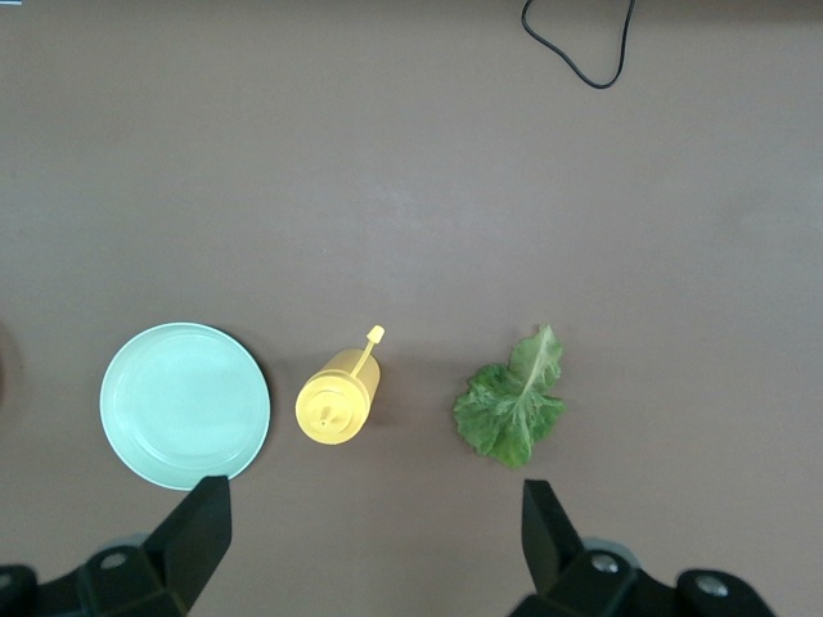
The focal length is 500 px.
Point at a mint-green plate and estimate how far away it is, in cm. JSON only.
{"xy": [184, 392], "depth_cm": 59.0}
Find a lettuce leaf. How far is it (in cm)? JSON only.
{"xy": [507, 411], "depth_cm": 58.0}
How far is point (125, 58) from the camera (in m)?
0.571
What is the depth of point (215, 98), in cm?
57.4
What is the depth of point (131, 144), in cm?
57.8
